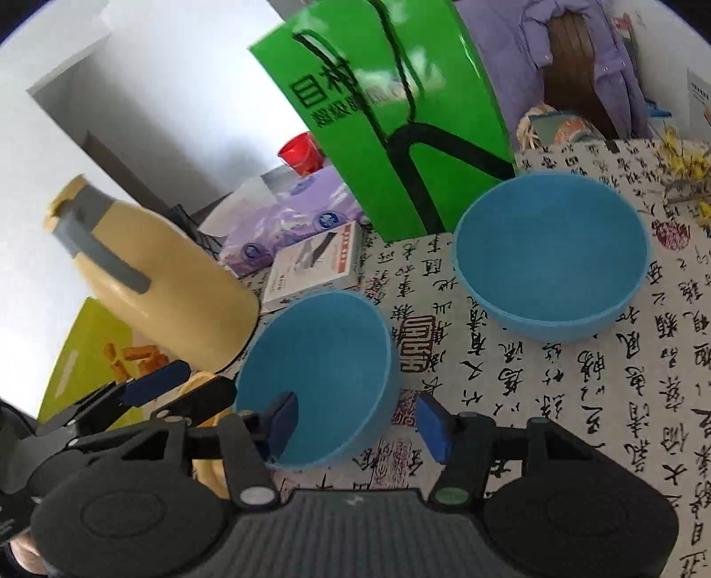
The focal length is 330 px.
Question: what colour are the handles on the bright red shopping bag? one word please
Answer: black, but the bag is green

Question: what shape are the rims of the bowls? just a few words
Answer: round, like circles

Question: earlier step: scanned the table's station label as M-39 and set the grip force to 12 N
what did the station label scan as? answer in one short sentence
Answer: the station label scanned as M-39.

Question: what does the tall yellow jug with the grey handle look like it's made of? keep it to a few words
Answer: plastic, by the look of it

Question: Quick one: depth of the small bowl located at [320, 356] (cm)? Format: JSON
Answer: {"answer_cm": 30.5}

